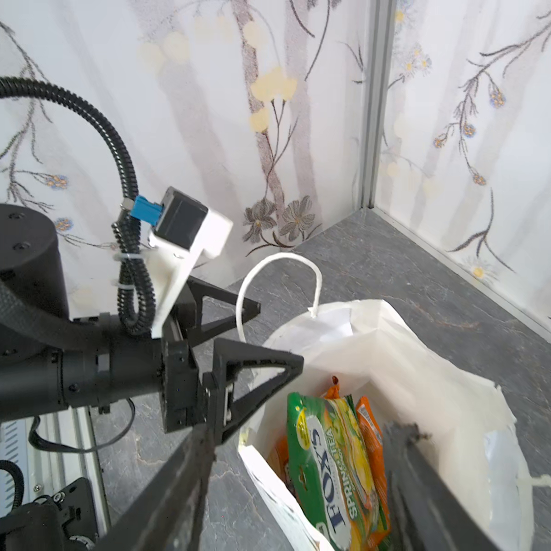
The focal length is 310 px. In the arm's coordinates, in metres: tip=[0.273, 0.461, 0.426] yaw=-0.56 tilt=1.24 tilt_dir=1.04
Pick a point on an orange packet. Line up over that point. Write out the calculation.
Orange packet: at (370, 431)
Spot straight below the gripper: (320, 532)
Error right in the picture ~ 0.066 m
Error up in the picture ~ 0.100 m
Picture right, in the arm's axes = (cos(yaw), sin(yaw)) = (cos(-0.56), sin(-0.56)) = (0.847, -0.531)
Picture up, in the arm's axes = (-sin(yaw), cos(yaw)) = (0.531, 0.847)
Move = error right * picture right + error up * picture up = 0.066 * (0.847, -0.531) + 0.100 * (0.531, 0.847) = (0.109, 0.050) m
New position = tip + move = (0.273, 0.461) + (0.109, 0.050) = (0.382, 0.511) m
Distance to move = sqrt(0.109**2 + 0.050**2) = 0.120 m
Lined up before the move (within 0.02 m)? 0.120 >= 0.02, so no
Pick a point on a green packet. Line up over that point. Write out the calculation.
Green packet: at (330, 471)
Spot straight below the gripper: (320, 532)
Error right in the picture ~ 0.012 m
Error up in the picture ~ 0.042 m
Picture right, in the arm's axes = (cos(yaw), sin(yaw)) = (cos(-0.56), sin(-0.56)) = (0.847, -0.531)
Picture up, in the arm's axes = (-sin(yaw), cos(yaw)) = (0.531, 0.847)
Move = error right * picture right + error up * picture up = 0.012 * (0.847, -0.531) + 0.042 * (0.531, 0.847) = (0.032, 0.029) m
New position = tip + move = (0.273, 0.461) + (0.032, 0.029) = (0.305, 0.490) m
Distance to move = sqrt(0.032**2 + 0.029**2) = 0.043 m
Lined up before the move (within 0.02 m)? 0.043 >= 0.02, so no
